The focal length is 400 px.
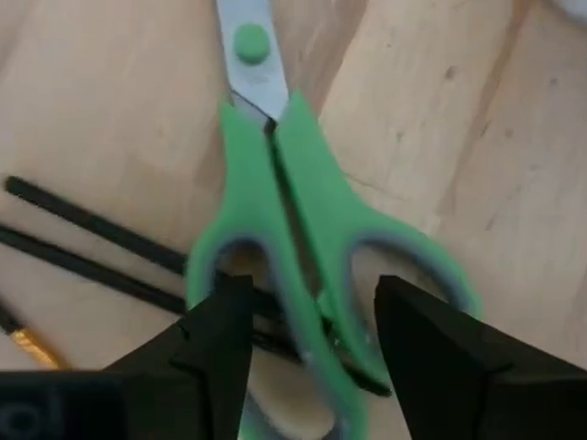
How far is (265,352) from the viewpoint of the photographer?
0.114 meters

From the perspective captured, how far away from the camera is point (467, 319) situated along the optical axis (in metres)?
0.078

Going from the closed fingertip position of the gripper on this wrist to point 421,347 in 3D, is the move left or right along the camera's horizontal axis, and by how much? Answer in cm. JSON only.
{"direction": "right", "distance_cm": 2.0}

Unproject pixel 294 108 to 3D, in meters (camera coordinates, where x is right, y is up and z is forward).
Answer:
(0.000, 0.032, 0.112)

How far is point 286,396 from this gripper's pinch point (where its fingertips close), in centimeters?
3.3

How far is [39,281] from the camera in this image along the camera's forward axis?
112 mm

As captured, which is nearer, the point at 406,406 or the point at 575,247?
the point at 406,406

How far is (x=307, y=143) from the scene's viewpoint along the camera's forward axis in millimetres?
110

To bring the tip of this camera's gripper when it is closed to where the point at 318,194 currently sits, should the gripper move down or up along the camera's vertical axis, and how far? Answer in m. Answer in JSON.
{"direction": "up", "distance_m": 0.026}

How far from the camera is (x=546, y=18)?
125mm

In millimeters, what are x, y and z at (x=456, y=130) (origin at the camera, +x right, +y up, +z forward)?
(49, 27, 122)

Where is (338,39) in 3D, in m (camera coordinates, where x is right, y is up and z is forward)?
(0.013, 0.055, 0.121)

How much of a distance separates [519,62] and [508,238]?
0.054 meters

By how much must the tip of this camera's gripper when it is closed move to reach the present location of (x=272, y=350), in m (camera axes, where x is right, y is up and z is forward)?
(-0.012, -0.018, 0.003)

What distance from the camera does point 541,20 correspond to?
4.92 inches

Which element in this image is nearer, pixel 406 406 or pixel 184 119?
pixel 406 406

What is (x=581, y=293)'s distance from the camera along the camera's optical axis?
0.399ft

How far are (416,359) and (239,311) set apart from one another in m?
0.038

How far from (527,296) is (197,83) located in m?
0.118

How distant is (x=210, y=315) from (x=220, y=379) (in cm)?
1.3

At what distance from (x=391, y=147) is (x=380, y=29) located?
3.7 cm

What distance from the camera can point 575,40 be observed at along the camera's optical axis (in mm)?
125

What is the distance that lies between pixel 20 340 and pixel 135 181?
57 mm

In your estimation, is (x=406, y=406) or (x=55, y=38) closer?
(x=406, y=406)

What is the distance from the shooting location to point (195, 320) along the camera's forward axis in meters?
0.075
